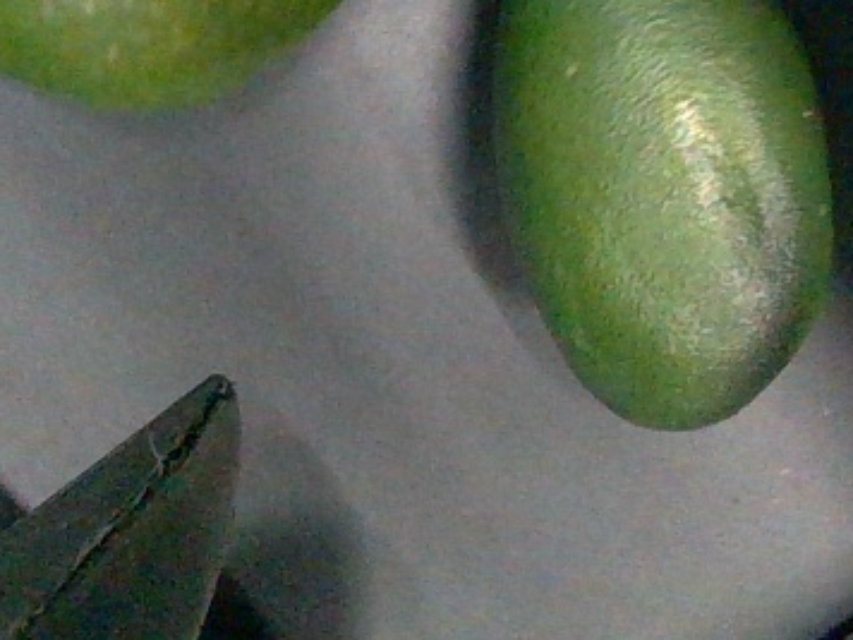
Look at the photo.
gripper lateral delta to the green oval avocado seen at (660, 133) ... right: 0.007 m
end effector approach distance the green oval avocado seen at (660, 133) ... 0.048 m
